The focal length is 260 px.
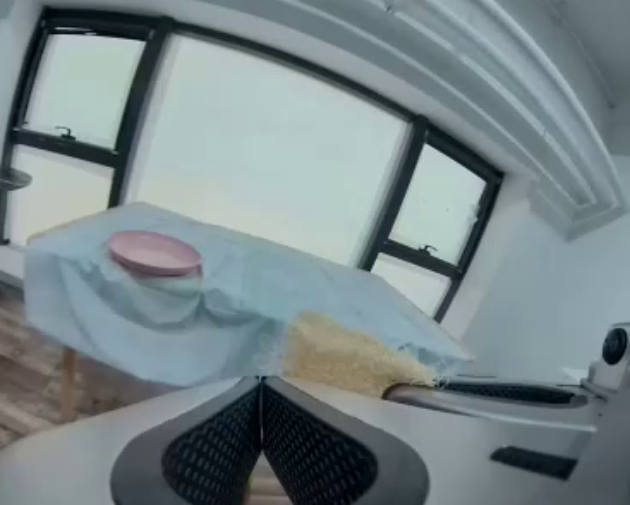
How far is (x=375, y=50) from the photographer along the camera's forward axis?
3.715 feet

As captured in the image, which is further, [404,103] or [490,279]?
[490,279]

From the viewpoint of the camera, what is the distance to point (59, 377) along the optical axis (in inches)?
27.04

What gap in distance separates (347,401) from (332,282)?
91.8 cm

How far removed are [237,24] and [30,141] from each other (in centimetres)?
146.9

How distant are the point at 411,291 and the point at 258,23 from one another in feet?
6.490

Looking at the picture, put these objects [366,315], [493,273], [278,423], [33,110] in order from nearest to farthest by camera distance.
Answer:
[278,423] → [366,315] → [33,110] → [493,273]

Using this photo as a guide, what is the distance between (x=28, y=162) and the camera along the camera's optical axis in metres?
0.976

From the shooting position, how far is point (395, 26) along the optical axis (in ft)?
3.656

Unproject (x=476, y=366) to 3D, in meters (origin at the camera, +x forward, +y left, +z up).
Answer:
(1.666, -1.153, -0.785)

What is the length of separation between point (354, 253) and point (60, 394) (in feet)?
5.812

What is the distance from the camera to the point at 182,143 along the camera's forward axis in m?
1.297

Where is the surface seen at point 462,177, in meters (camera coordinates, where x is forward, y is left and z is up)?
(1.822, -1.103, 0.537)

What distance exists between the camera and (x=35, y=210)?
1074mm

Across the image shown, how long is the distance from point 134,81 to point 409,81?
1.481m

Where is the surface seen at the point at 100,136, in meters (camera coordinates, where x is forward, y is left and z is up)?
(1.125, 1.242, 0.706)

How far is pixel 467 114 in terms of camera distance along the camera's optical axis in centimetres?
135.2

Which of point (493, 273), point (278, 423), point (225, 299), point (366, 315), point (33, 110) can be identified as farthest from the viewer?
point (493, 273)

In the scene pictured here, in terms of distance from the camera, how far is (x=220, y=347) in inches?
22.18

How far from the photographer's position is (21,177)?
73.9 centimetres

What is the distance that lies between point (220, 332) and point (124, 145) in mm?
1271

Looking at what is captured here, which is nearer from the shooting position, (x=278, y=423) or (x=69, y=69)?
(x=278, y=423)

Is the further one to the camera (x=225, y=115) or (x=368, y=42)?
(x=225, y=115)
